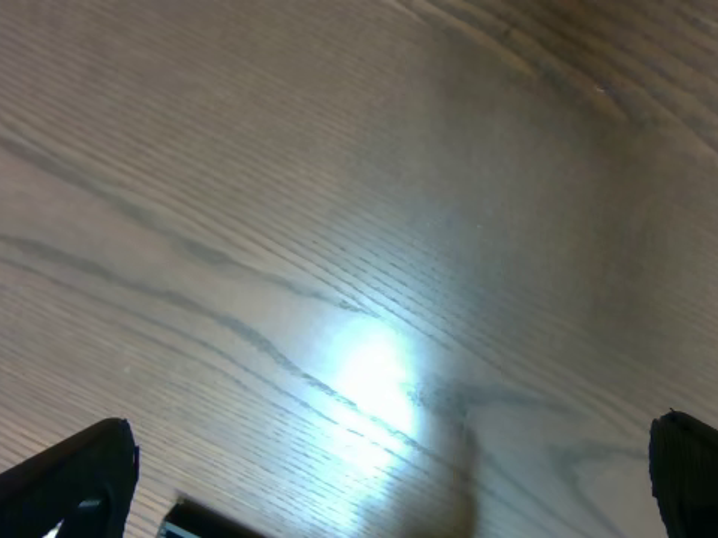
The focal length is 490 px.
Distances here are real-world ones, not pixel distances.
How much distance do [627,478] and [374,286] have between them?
22.1cm

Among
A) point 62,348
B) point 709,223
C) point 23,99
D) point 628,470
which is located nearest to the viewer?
point 709,223

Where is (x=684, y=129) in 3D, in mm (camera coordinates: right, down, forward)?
(197, -85, 273)

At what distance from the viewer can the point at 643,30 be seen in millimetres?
269

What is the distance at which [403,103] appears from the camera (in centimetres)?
30.2

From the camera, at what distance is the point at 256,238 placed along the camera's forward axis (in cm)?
33.5

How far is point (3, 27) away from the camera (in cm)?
34.2

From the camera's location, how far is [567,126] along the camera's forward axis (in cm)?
28.6

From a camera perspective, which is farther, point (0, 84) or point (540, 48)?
point (0, 84)

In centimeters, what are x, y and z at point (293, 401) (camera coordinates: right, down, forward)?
(-4.5, 9.4, 35.2)

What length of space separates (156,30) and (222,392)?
9.70 inches

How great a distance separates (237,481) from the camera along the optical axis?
0.372 meters

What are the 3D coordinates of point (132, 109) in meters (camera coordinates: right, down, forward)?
(-0.148, -0.105, 0.336)

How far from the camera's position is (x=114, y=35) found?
12.95 inches

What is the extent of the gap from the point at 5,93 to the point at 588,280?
407 mm

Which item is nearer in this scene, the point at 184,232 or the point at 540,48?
the point at 540,48

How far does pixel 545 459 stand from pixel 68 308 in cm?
35.7

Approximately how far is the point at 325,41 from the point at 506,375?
0.246m

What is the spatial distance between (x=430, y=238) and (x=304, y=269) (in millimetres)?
87

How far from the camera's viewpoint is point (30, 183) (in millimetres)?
359

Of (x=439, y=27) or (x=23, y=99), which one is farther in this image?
(x=23, y=99)

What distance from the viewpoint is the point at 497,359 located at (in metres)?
0.320

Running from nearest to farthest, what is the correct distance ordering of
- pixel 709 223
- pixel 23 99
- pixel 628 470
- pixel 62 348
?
pixel 709 223, pixel 628 470, pixel 23 99, pixel 62 348
